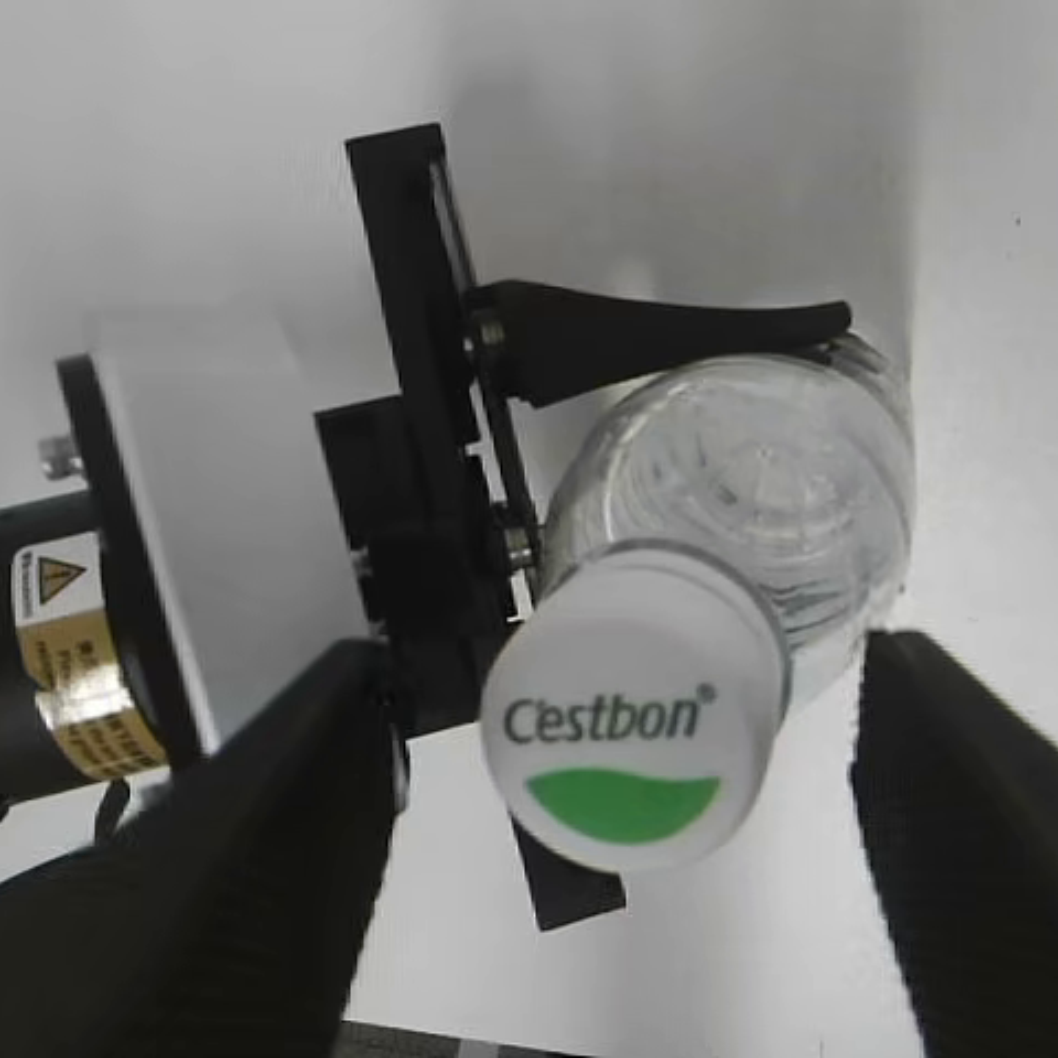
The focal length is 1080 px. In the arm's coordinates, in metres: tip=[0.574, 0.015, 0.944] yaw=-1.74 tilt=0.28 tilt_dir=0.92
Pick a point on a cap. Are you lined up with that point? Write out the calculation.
Cap: pixel (633, 741)
Spot straight below the gripper: (627, 715)
Error right in the picture: about 0.003 m
Error up in the picture: about 0.001 m
Picture right, in the arm's axes = (cos(yaw), sin(yaw)) = (cos(-1.74), sin(-1.74)) = (-0.168, -0.986)
Picture up, in the arm's axes = (-sin(yaw), cos(yaw)) = (0.986, -0.168)
Move = error right * picture right + error up * picture up = 0.003 * (-0.168, -0.986) + 0.001 * (0.986, -0.168) = (0.000, -0.003) m
New position = tip + move = (0.574, 0.015) + (0.000, -0.003) = (0.574, 0.012) m
Length of the move = sqrt(0.000^2 + (-0.003)^2) = 0.003 m
Lined up (within 0.02 m)? 0.003 < 0.02, so yes
